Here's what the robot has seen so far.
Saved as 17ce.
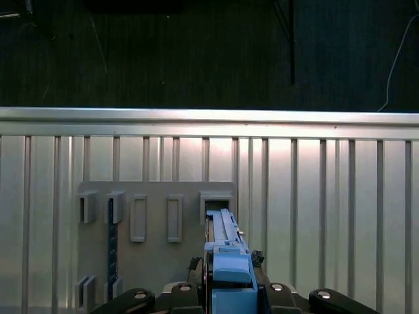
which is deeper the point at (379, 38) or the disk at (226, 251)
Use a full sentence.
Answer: Of the point at (379, 38) and the disk at (226, 251), the one farther from the camera is the point at (379, 38).
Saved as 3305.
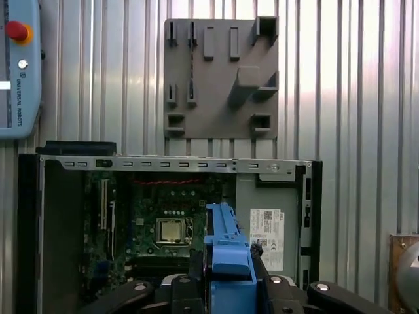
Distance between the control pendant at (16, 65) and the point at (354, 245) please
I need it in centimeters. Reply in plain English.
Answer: Straight-line distance, the control pendant at (16, 65) to the point at (354, 245): 67.6 centimeters.
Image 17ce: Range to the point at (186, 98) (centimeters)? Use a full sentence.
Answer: The distance between the lens and the point at (186, 98) is 116.7 centimeters.
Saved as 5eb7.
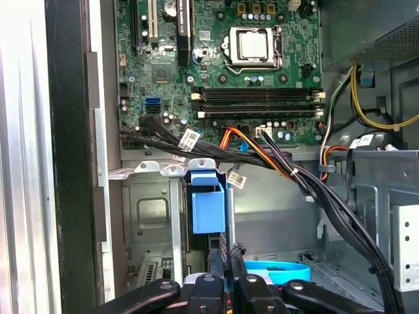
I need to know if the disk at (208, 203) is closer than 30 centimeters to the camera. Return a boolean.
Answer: true
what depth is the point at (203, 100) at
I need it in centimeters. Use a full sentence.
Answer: From where the picture was taken, the point at (203, 100) is about 29.3 centimeters away.
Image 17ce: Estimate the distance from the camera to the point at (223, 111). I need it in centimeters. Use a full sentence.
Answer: The point at (223, 111) has a depth from the camera of 34.7 centimeters.
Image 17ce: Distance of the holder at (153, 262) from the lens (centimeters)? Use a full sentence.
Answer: The estimated depth of the holder at (153, 262) from the camera is 33.2 centimeters.
